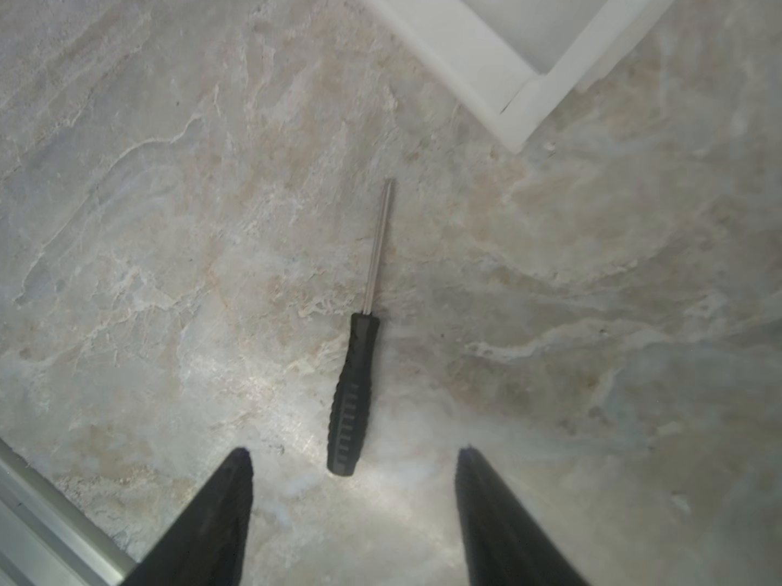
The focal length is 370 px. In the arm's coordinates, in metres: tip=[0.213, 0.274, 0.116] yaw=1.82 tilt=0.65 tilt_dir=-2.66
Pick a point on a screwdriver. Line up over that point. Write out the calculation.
Screwdriver: pixel (350, 407)
Going straight down, the gripper lands at: (402, 396)
Offset right in the image ≈ -0.025 m
Offset up in the image ≈ -0.005 m
Image right, in the arm's axes = (cos(yaw), sin(yaw)) = (cos(1.82), sin(1.82)) = (-0.247, 0.969)
Image up, in the arm's axes = (-sin(yaw), cos(yaw)) = (-0.969, -0.247)
Move = offset right × image right + offset up × image up = -0.025 × (-0.247, 0.969) + (-0.005) × (-0.969, -0.247) = (0.011, -0.023) m
New position = tip + move = (0.213, 0.274) + (0.011, -0.023) = (0.224, 0.251) m
Length of the move = √(0.011² + (-0.023)²) = 0.025 m
Lined up already (within 0.02 m)? 0.025 ≥ 0.02, so no
